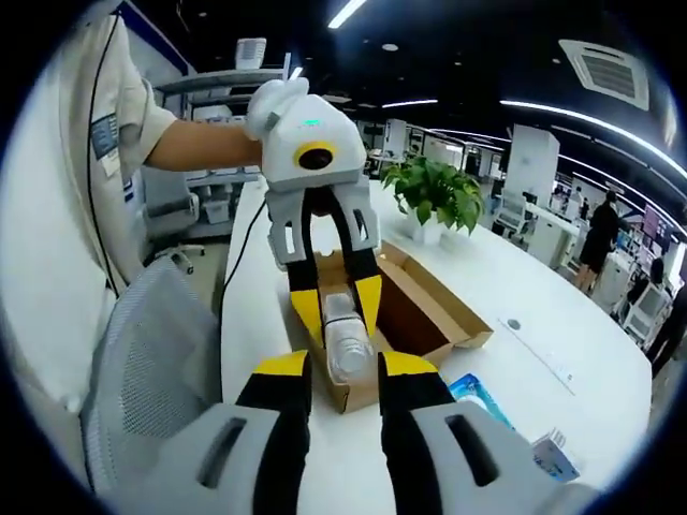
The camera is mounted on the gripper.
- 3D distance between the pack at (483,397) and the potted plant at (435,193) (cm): 58.3
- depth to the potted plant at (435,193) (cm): 64.8
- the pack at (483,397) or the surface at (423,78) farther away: surface at (423,78)
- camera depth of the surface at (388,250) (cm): 53.1
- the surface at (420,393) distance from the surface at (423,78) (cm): 507.2
